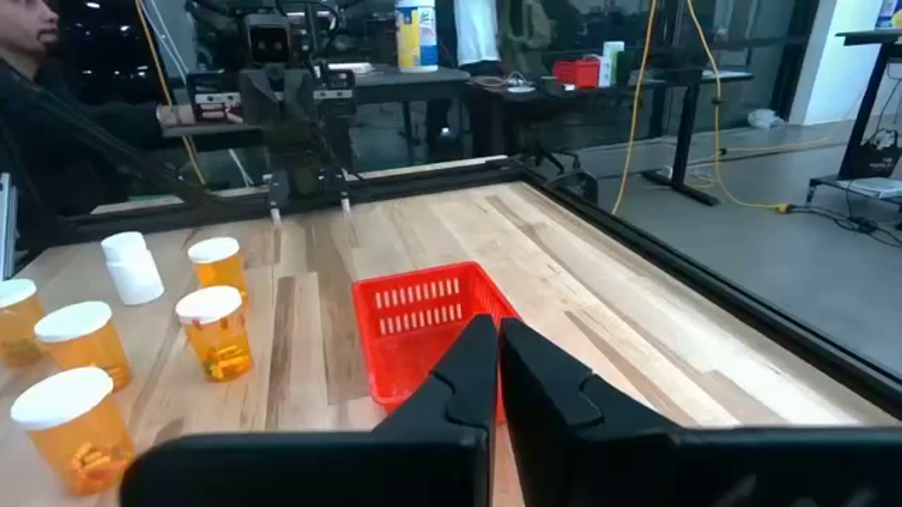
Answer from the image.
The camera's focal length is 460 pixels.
Input: Would a gripper starting at the left edge of the image have more or less risk of hitting the white cap @ <82, 317> than one at the right edge?
Output: More
Input: Which side of the photo is the white cap @ <82, 317> not on, right or left?
Output: Right
